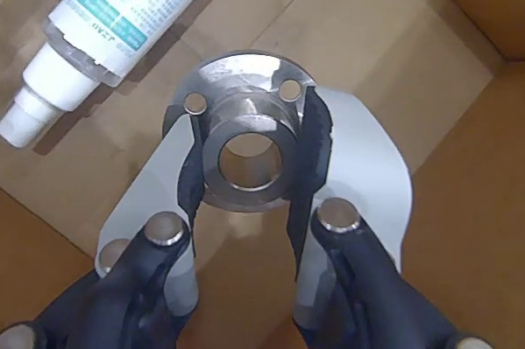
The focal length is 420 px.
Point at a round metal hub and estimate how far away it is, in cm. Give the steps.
Pixel: (253, 94)
Opposite edges: (216, 205), (251, 52)
Size in the image = √((251 − 216)² + (205 − 52)²) = 157 px
Actual size ≈ 4.7 cm
Distance from the camera = focal length × actual size / size in the image = 420 × 4.7 / 157 = 12.6 cm
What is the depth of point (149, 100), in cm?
20.6
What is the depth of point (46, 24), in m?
0.17
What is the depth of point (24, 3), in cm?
19.0
